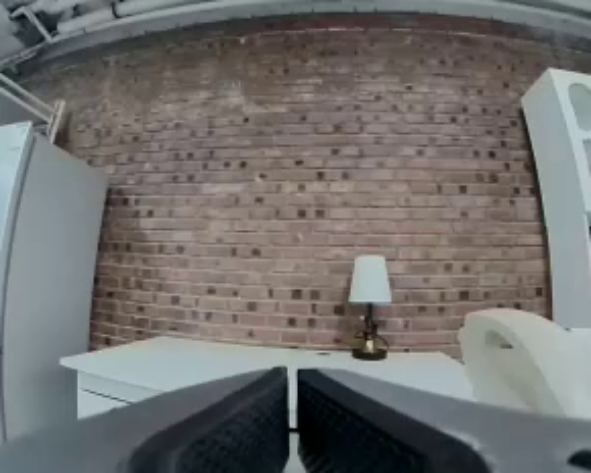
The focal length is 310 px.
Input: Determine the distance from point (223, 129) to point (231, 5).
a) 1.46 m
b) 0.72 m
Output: b
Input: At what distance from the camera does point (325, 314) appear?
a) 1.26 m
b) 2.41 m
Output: a
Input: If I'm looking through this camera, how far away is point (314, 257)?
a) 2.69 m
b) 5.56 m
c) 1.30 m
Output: c
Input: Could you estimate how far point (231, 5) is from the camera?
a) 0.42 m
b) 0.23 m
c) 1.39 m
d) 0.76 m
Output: c
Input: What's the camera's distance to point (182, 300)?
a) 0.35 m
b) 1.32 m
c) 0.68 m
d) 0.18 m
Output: b
